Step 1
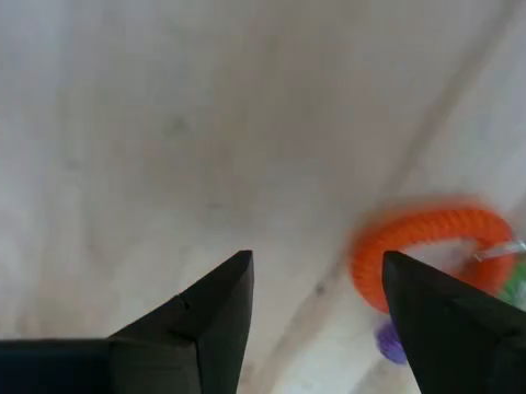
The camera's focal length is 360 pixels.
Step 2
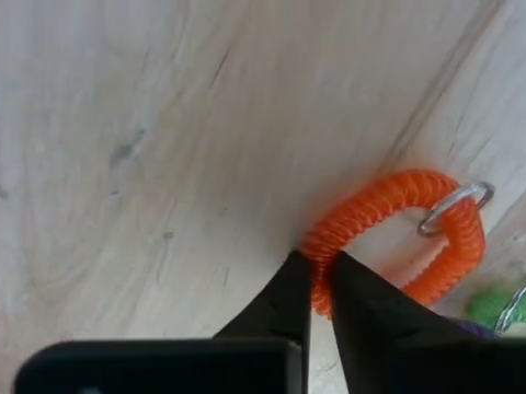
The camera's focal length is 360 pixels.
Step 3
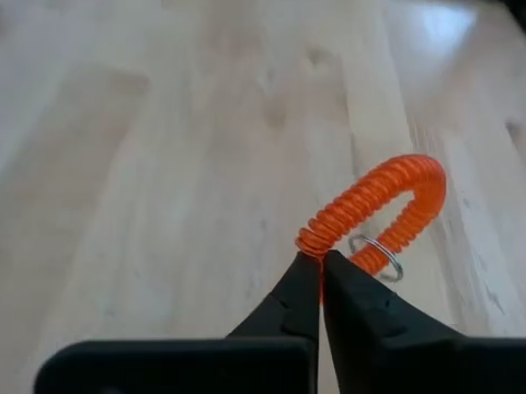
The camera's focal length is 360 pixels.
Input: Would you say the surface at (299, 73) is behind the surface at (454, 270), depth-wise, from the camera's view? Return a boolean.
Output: true
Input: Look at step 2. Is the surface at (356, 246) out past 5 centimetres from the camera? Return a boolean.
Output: true
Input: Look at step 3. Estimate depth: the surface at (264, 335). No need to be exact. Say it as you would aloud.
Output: six centimetres
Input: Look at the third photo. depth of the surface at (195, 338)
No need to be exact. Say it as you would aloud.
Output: fifteen centimetres
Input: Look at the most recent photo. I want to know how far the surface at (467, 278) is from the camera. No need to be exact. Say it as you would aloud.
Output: nineteen centimetres
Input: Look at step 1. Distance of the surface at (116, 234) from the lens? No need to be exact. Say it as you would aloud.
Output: twelve centimetres
